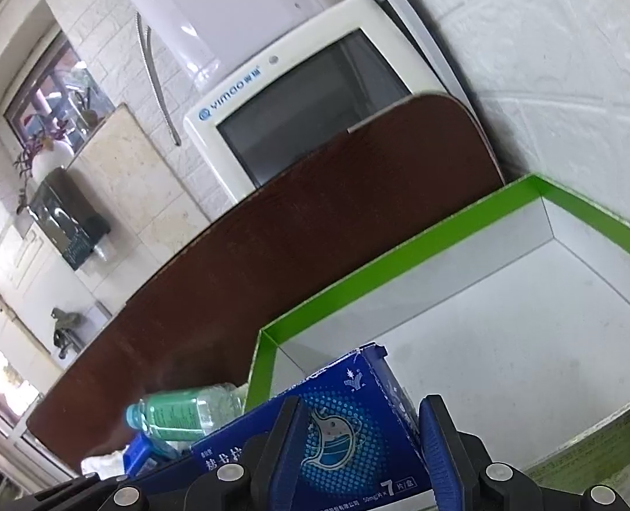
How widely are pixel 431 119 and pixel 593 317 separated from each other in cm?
18.2

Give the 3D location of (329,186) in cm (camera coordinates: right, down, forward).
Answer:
(1.0, -5.4, 27.4)

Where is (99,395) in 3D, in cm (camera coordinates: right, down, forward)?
(-29.9, 17.1, 39.4)

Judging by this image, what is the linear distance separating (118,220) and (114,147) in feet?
0.640

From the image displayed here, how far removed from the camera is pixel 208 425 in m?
0.294

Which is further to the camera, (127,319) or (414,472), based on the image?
(127,319)

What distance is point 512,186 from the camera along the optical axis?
24.9 cm

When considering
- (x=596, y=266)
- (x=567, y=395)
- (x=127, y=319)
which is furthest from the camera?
(x=127, y=319)

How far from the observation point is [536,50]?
0.483 feet

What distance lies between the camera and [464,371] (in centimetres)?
22.1

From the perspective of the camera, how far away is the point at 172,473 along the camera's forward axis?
138mm

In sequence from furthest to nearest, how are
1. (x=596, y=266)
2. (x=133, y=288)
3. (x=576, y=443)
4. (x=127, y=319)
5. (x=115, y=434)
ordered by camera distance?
(x=133, y=288) → (x=115, y=434) → (x=127, y=319) → (x=596, y=266) → (x=576, y=443)

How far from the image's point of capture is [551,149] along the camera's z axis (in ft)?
0.648

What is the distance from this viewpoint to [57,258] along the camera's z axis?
88.6 cm

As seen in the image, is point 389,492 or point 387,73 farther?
point 387,73

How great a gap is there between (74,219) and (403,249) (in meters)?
0.841

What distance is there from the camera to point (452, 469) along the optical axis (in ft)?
0.232

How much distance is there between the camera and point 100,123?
2.472 feet

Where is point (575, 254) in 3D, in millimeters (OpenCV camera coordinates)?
(205, -9, 231)

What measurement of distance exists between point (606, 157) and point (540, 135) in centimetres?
7.0

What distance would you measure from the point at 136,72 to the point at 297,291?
0.754m

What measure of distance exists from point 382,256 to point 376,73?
0.533ft

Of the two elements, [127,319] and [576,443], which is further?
[127,319]
